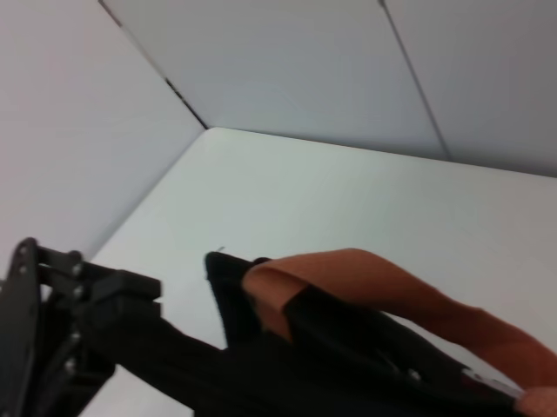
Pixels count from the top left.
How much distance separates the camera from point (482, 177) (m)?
0.474 m
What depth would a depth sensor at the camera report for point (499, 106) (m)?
0.428 m
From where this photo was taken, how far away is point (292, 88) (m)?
0.581 m
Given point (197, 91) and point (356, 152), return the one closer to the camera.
point (356, 152)
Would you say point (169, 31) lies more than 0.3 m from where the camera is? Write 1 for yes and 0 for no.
1
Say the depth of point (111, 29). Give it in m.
0.696 m
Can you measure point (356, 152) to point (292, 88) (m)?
0.100 m
